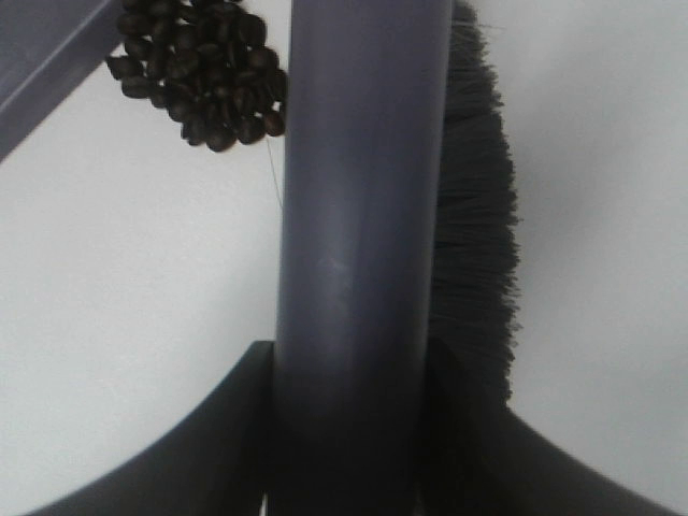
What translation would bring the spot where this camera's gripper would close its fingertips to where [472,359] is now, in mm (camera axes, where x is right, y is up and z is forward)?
(41, -7, 53)

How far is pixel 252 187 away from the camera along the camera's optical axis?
0.558ft

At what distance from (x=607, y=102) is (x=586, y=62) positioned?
0.014 meters

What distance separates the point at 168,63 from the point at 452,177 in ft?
0.306

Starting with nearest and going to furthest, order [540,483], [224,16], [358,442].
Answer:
[540,483], [358,442], [224,16]

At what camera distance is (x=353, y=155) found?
9.6cm

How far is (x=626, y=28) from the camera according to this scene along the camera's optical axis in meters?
0.166

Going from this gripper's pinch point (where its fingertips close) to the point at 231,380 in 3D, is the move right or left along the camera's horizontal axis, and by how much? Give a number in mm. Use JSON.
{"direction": "left", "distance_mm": 20}

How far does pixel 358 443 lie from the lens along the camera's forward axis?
9.5cm

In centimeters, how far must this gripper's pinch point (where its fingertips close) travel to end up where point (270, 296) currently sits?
6.0

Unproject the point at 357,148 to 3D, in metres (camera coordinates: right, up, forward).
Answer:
(0.002, 0.016, 0.095)

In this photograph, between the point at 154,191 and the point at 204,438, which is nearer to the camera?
the point at 204,438

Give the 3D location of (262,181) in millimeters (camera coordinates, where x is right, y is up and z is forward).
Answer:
(-26, 18, 170)

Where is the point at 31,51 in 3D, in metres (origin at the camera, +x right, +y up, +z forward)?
(-0.092, 0.055, 0.159)

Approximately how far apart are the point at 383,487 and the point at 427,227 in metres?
0.047

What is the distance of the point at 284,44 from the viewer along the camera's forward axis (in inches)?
6.47

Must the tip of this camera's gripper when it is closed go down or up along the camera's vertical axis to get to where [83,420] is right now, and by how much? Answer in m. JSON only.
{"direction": "down", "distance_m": 0.028}

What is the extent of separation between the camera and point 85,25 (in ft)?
0.524

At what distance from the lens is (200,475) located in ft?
0.224

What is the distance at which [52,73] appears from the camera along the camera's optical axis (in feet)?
0.532

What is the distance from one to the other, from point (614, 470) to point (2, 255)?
0.687 feet

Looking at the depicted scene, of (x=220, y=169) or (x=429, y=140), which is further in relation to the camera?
(x=220, y=169)

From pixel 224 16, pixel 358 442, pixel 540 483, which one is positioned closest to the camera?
pixel 540 483

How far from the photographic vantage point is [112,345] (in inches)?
6.90

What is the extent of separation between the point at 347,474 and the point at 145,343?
4.06 inches

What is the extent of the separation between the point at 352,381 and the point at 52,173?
127mm

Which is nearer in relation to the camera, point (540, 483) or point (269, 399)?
point (540, 483)
